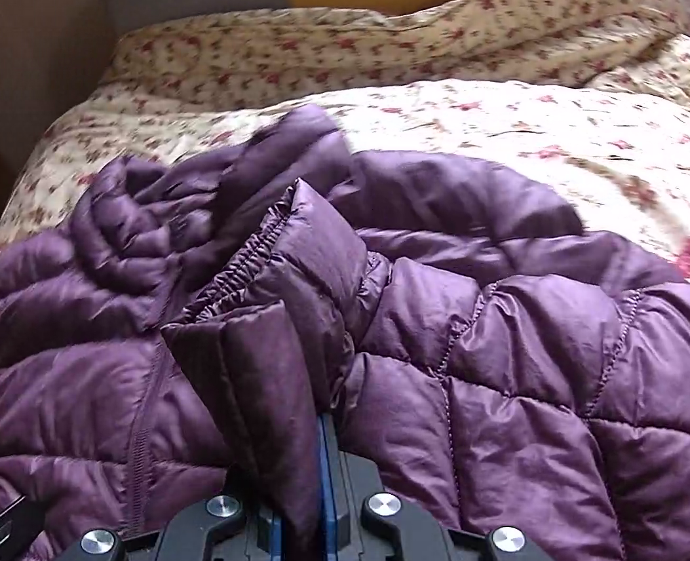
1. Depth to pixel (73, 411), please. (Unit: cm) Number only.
15
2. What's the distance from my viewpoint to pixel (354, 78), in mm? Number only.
672
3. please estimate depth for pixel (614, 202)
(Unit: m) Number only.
0.20
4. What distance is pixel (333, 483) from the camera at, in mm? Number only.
78
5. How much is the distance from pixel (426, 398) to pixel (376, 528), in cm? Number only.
5
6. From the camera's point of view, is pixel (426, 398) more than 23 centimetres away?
no
